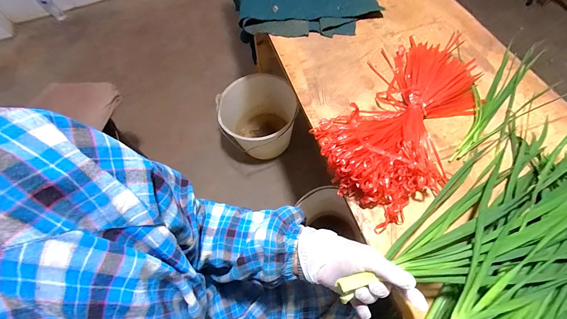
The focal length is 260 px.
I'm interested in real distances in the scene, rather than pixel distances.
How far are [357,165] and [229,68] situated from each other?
1253mm

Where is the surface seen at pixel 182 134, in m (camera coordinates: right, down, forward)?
(-0.524, -0.129, 1.331)

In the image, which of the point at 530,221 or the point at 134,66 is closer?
the point at 530,221

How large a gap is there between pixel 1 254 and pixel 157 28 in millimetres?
1755

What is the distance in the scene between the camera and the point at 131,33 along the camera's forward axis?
1.536 metres

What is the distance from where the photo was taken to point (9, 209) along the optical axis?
13.9cm

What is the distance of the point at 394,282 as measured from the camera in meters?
0.291

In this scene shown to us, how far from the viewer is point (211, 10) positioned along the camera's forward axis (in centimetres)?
155.6

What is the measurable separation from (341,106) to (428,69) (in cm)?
17.7

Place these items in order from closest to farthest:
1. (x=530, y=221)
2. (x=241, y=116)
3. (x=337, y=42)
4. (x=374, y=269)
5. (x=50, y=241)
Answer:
(x=50, y=241) < (x=374, y=269) < (x=530, y=221) < (x=337, y=42) < (x=241, y=116)

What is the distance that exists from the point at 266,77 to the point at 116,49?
3.707 ft

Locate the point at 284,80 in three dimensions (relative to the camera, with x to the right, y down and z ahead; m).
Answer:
(0.003, -0.316, 1.032)

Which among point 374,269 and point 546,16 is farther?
point 546,16

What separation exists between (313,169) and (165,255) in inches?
34.05

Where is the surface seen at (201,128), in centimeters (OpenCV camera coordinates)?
(-40.6, -15.3, 127.9)

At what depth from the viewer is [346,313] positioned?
46.3 centimetres

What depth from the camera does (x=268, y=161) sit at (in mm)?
1120

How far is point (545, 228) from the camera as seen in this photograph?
1.097 ft

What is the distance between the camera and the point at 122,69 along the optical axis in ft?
5.100

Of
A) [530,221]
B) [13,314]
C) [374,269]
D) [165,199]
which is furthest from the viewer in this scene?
[530,221]

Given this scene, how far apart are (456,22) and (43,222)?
77.8 centimetres

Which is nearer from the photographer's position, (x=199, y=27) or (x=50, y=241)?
(x=50, y=241)

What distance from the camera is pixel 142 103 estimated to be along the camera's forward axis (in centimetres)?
138.7
